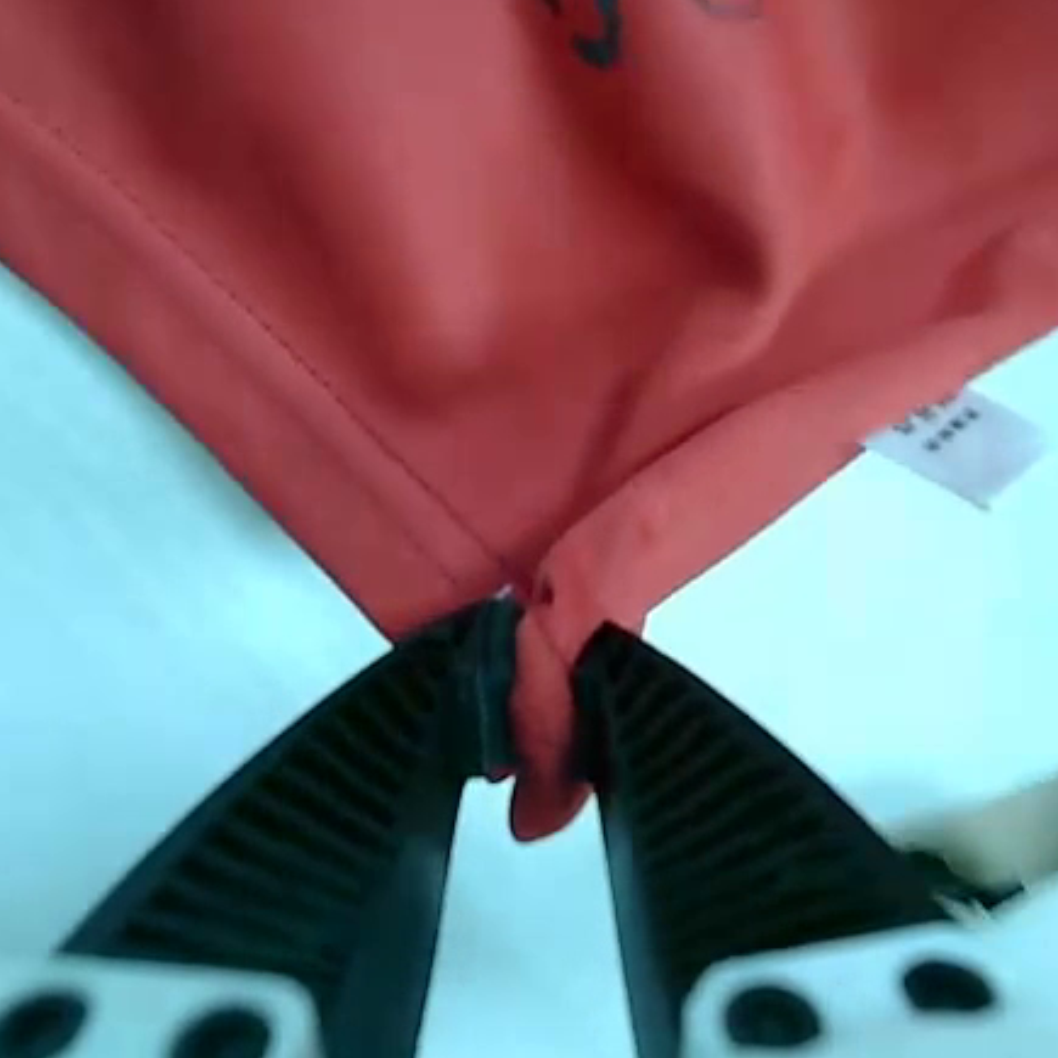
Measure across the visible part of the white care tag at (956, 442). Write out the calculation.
Physical size ≈ 1.6 cm
Endpoints: (935, 483), (981, 394)
Size in the image = √((981 - 935)² + (483 - 394)²) = 100 px
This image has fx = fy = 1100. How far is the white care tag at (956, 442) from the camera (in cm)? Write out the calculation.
Distance from the camera = focal length × physical size / size in the image = 1100 × 1.6 / 100 = 17.6 cm
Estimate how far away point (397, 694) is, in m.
0.113
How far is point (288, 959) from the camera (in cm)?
8.0
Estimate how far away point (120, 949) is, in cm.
7.9
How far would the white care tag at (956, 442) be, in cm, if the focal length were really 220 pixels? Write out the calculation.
Distance from the camera = focal length × physical size / size in the image = 220 × 1.6 / 100 = 3.5 cm
